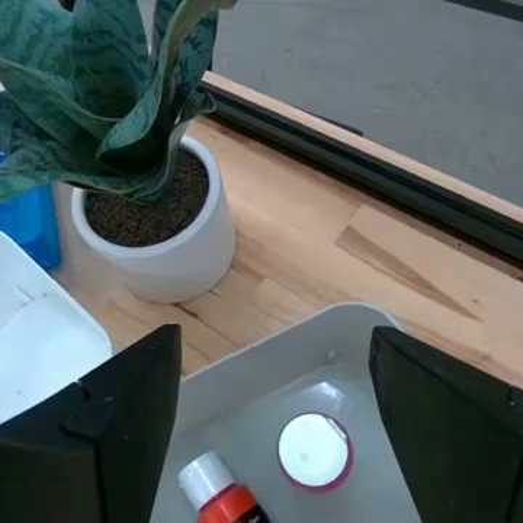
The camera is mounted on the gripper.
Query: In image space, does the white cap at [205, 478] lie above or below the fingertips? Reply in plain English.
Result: The white cap at [205, 478] appears below the fingertips in the picture.
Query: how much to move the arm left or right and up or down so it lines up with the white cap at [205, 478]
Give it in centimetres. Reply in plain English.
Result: To face the white cap at [205, 478] head-on, the hand should translate 2.5 cm left and 14.1 cm down.
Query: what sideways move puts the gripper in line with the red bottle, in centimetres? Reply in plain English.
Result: The horizontal offset in the image from the tool tip to the red bottle is 1.5 cm left.
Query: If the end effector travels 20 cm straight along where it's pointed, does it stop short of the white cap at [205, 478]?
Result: No
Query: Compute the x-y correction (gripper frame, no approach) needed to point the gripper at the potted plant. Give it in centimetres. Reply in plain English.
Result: Centering the claw on the potted plant means moving it 8.6 cm left and 5.9 cm up.
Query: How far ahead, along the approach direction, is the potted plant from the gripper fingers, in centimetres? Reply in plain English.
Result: The gripper's remaining advance to be level with the potted plant is 14.1 cm.
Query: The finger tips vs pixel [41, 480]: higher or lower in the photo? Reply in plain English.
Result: In the photo, the finger tips appear higher than pixel [41, 480].
